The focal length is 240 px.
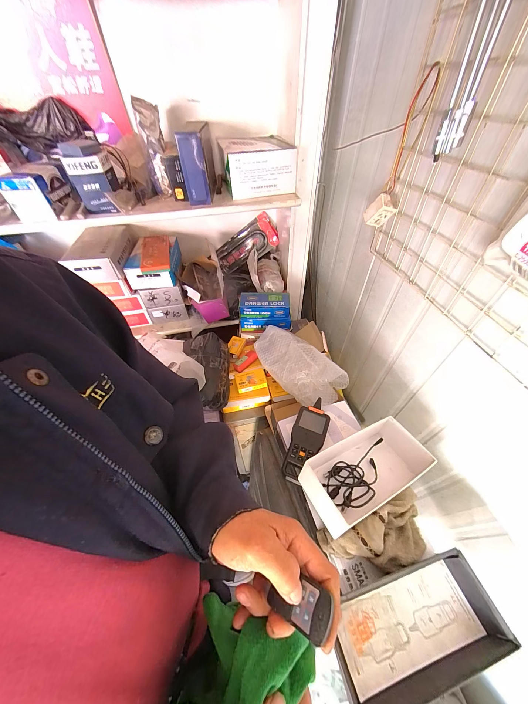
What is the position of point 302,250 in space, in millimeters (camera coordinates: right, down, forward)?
(147, -391, 912)

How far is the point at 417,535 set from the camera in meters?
0.462

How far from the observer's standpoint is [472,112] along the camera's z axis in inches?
13.32

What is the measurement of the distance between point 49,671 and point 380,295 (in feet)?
2.555

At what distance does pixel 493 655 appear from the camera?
0.330m

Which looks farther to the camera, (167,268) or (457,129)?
(167,268)

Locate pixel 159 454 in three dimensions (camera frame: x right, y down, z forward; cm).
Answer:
(-11.2, 10.9, 25.4)

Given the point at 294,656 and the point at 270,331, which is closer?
the point at 294,656

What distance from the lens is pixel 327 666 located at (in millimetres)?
593

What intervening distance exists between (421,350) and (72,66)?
104.0 centimetres

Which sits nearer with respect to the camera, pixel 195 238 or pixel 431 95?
pixel 431 95

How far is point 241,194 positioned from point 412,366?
668mm

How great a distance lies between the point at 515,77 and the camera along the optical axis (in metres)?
0.303

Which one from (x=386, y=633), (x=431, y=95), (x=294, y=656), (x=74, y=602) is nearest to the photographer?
(x=74, y=602)

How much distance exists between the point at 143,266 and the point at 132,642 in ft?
2.442

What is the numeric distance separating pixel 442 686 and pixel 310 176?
1.084 m

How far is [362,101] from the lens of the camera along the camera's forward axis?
64.2cm

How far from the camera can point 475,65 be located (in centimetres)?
29.8

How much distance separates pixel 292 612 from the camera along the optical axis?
8.13 inches

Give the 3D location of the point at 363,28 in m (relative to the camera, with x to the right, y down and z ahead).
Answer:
(0.219, -0.711, 0.522)

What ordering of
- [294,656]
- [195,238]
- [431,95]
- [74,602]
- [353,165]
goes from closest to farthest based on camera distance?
[74,602], [294,656], [431,95], [353,165], [195,238]

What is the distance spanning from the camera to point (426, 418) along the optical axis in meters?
0.590

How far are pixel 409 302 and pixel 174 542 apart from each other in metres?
0.622
